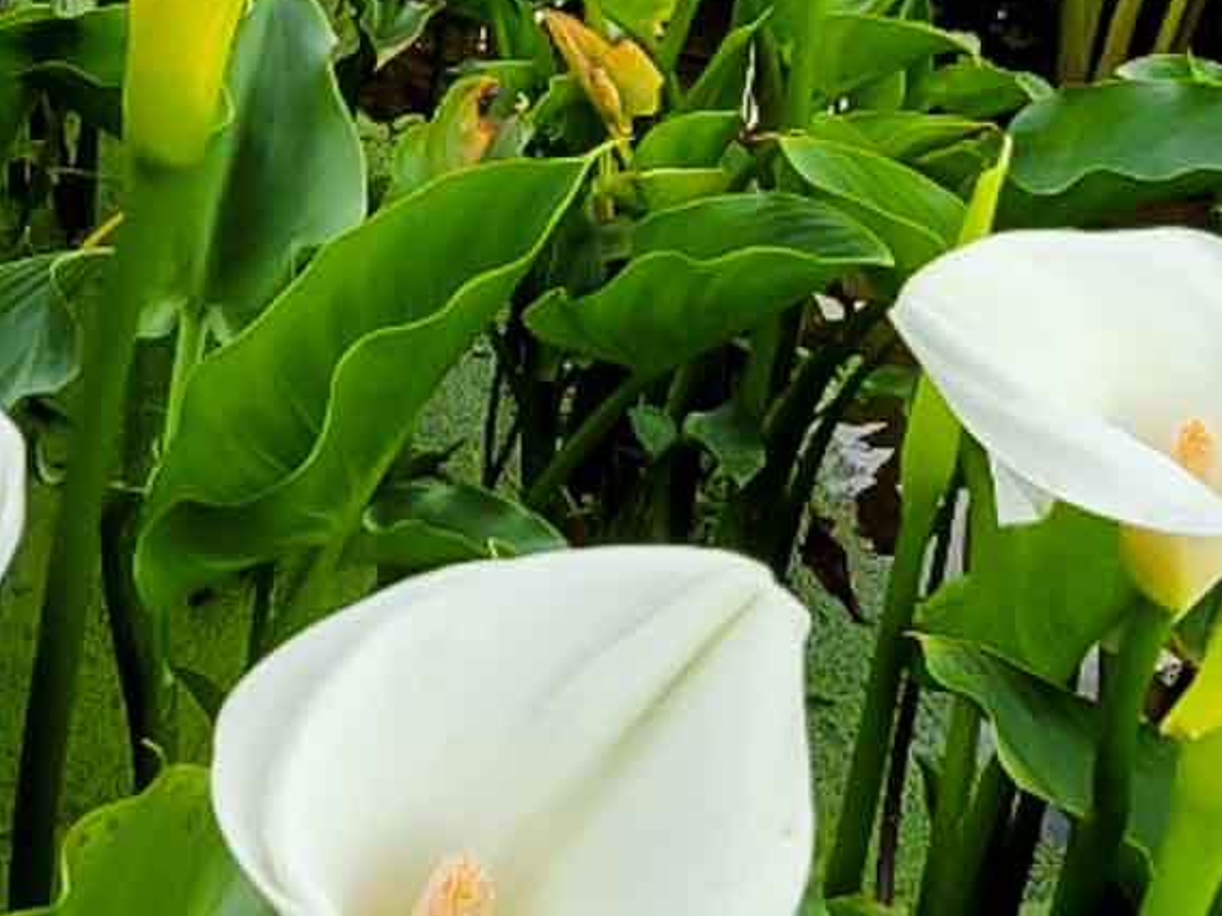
In this image, the depth of the green flower stem at column 87, row 518 is roughly 79.6 centimeters.
